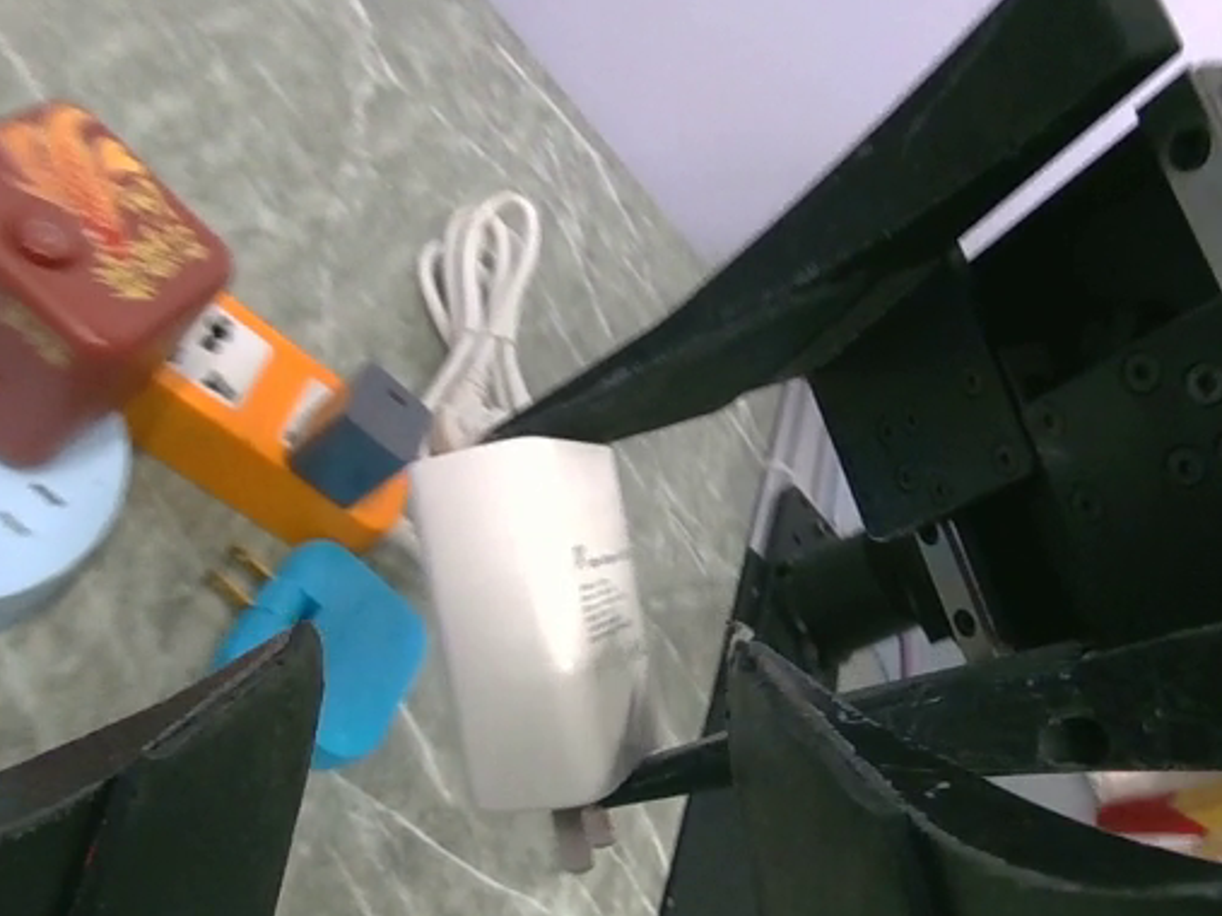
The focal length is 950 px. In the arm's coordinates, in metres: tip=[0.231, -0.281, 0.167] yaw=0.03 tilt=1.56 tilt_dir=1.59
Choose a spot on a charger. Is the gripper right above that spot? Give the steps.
Charger: pixel (526, 613)
Spot straight below the gripper: (520, 655)
Offset right in the image ~ -0.003 m
Offset up in the image ~ 0.004 m
Image right, in the arm's axes = (cos(yaw), sin(yaw)) = (cos(0.03), sin(0.03)) = (1.000, 0.030)
Image up, in the arm's axes = (-sin(yaw), cos(yaw)) = (-0.030, 1.000)
Move = offset right * image right + offset up * image up = -0.003 * (1.000, 0.030) + 0.004 * (-0.030, 1.000) = (-0.003, 0.004) m
Target = tip + move = (0.231, -0.281) + (-0.003, 0.004) = (0.228, -0.277) m
Length of the move = sqrt((-0.003)**2 + 0.004**2) = 0.005 m
Lined up (within 0.02 m)? 0.005 < 0.02, so yes
